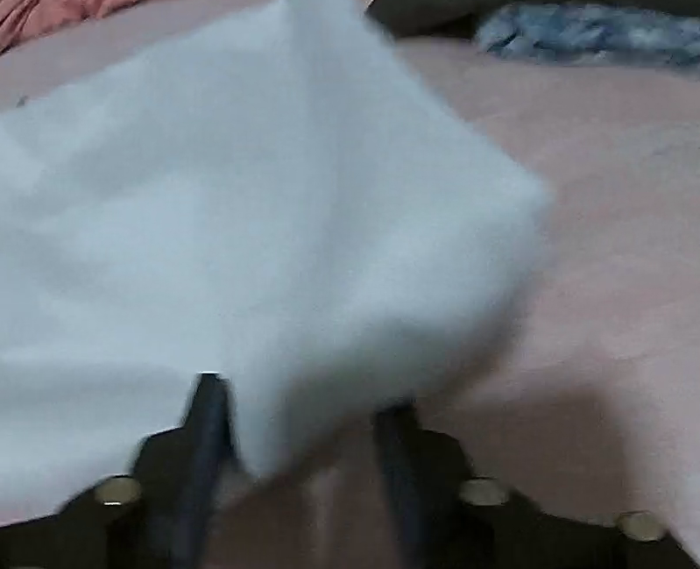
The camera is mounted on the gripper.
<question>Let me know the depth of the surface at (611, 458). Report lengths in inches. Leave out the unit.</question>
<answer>5.1</answer>
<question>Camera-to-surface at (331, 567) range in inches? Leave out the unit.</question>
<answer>4.8</answer>
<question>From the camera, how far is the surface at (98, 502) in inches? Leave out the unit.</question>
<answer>3.0</answer>
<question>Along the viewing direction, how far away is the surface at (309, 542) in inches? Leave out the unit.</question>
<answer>5.1</answer>
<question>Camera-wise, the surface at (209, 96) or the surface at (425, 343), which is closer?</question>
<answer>surface at (425, 343)</answer>
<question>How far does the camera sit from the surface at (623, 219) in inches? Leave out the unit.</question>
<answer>7.6</answer>
